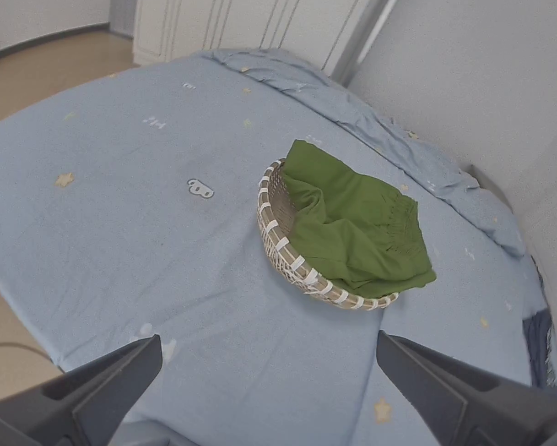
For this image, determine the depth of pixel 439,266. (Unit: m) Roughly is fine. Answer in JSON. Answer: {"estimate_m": 0.53}
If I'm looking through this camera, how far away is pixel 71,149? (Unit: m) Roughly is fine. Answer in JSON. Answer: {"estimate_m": 0.34}
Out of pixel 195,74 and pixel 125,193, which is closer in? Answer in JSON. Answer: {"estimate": "pixel 125,193"}
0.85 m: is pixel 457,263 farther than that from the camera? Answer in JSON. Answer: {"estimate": false}
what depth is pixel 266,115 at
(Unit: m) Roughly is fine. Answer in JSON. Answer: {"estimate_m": 0.67}
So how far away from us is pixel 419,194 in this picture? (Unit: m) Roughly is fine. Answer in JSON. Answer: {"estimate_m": 0.73}
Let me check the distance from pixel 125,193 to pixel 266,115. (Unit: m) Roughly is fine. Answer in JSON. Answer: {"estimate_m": 0.48}
